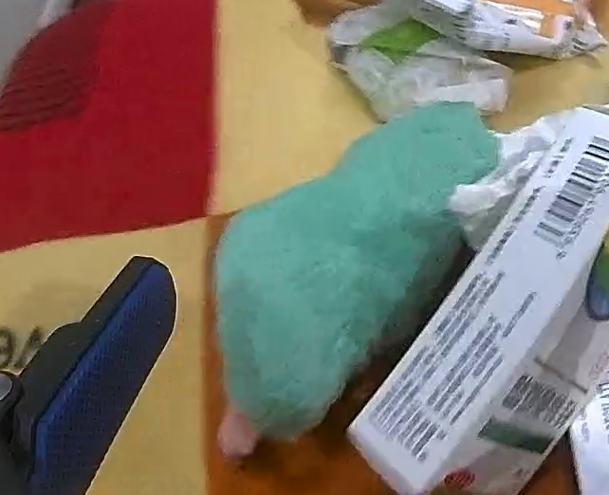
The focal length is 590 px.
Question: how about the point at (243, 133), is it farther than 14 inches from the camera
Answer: no

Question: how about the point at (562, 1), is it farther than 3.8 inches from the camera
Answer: yes

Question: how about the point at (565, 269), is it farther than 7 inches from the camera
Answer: no

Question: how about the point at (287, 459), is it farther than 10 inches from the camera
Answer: no

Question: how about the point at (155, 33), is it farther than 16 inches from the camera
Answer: no

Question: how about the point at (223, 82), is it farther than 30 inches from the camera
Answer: no

